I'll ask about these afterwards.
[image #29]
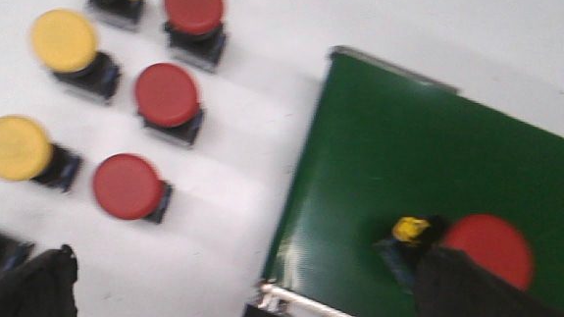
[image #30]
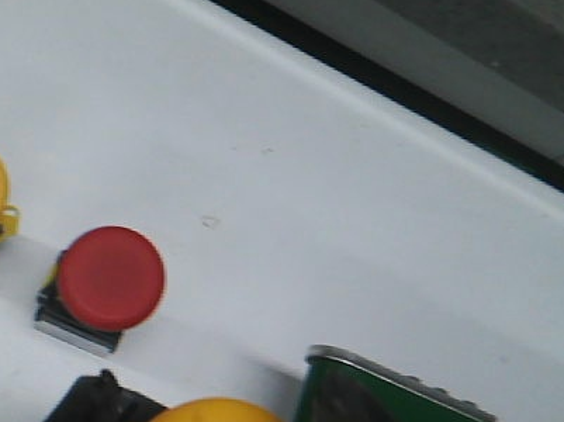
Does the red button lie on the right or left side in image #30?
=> left
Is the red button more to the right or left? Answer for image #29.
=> left
